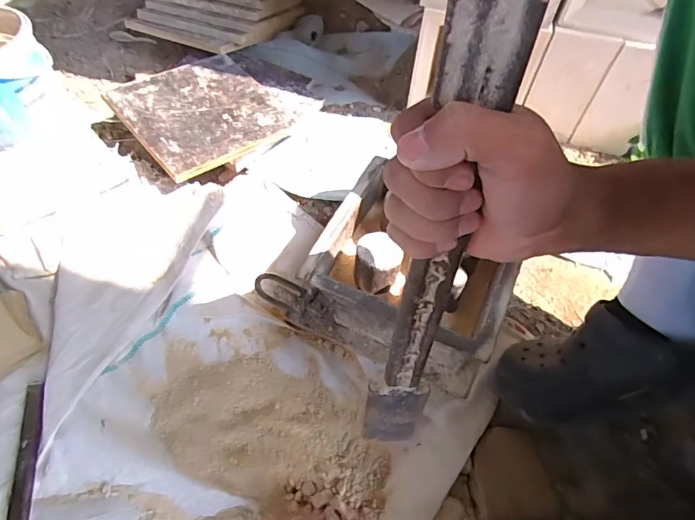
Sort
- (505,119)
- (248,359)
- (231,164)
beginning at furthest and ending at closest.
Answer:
1. (231,164)
2. (248,359)
3. (505,119)

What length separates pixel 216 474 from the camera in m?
0.49

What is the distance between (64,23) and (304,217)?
0.75 m

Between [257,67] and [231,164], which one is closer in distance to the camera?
[231,164]

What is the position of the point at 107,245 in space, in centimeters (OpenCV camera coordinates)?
(-34.9, -2.1, 64.5)

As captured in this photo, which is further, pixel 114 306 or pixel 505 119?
pixel 114 306

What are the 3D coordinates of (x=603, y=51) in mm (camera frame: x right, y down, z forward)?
(399, -325, 691)

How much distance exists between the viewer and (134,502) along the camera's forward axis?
47.4cm

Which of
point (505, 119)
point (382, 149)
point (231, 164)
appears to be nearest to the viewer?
point (505, 119)

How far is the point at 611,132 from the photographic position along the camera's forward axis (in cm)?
78.3

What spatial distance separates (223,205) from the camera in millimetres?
672

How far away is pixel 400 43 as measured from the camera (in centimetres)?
99.9

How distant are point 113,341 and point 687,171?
600 millimetres

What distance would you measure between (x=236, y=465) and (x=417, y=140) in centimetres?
43.7

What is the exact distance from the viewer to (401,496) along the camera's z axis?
1.586 feet

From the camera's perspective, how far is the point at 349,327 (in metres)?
0.59

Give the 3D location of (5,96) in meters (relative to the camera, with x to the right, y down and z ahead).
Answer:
(-0.494, -0.236, 0.640)

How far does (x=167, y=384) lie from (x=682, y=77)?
25.01 inches

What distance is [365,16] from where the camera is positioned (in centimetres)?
106.7

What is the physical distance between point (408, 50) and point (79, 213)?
2.398 ft

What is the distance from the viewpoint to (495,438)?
1.727 ft

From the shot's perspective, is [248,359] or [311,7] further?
[311,7]

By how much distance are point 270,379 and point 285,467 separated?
108 mm
